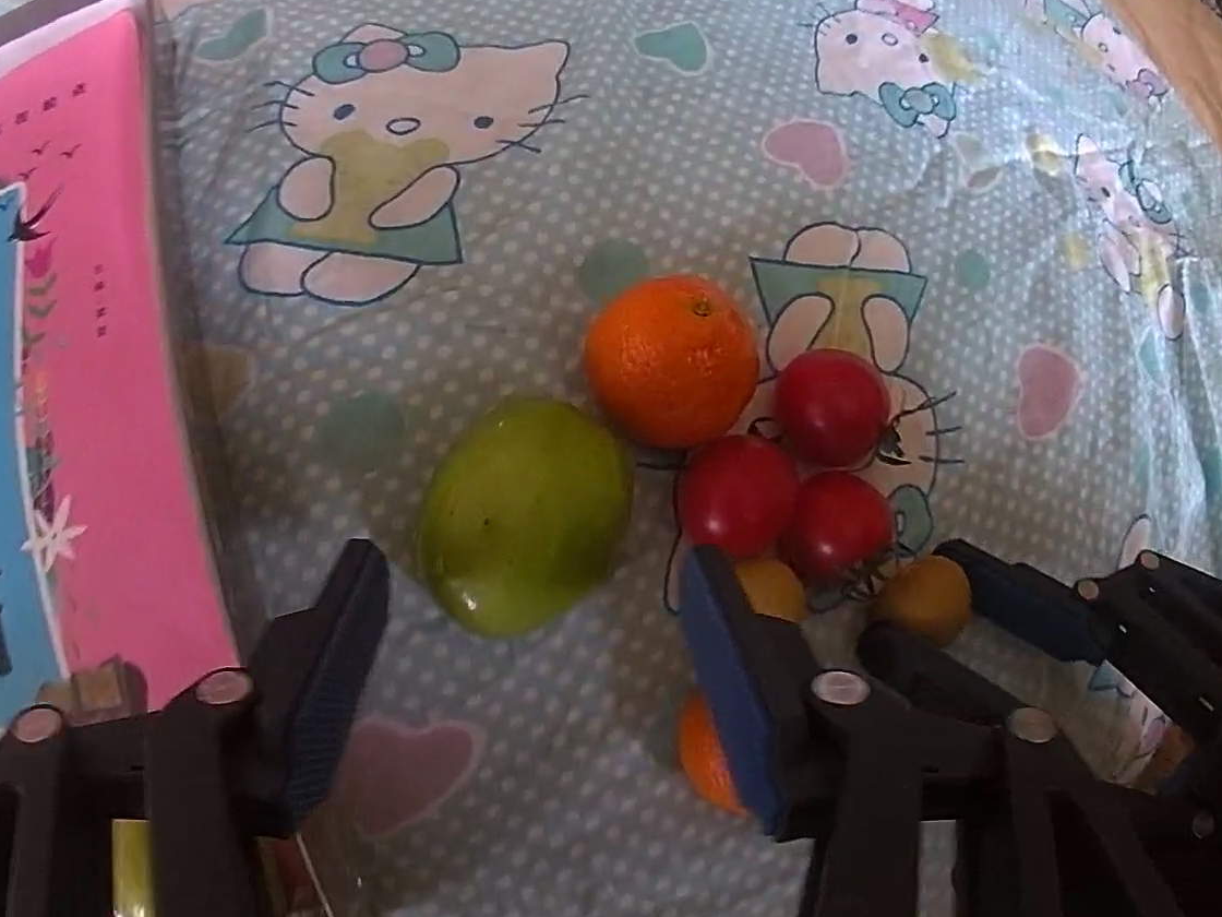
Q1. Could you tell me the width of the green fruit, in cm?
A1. 5

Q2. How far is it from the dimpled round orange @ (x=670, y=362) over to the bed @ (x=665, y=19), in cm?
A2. 16

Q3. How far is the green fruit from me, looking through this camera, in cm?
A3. 13

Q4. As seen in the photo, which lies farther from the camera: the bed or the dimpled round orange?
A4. bed

